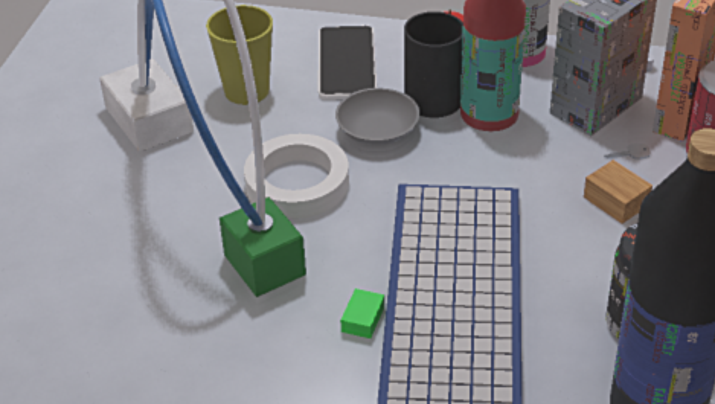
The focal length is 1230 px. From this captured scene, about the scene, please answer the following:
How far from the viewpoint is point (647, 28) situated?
1371mm

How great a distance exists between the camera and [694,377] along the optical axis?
40.36 inches

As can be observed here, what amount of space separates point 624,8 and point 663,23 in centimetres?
152.8

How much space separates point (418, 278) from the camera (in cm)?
122.0

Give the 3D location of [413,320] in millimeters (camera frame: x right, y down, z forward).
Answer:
(54, 113, 1183)

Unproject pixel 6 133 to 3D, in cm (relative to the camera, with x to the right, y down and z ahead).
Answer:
(-39.9, -7.9, 143.4)

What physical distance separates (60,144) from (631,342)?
0.709 m

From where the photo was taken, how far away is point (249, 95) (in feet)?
3.823

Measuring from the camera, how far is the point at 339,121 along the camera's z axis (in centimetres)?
139.3

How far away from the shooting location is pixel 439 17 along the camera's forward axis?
1416mm

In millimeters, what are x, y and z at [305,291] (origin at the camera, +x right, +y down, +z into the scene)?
(-51, 89, 1235)

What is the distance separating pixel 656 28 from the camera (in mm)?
2768

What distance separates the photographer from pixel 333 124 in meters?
1.429

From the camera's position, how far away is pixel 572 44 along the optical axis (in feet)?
4.414
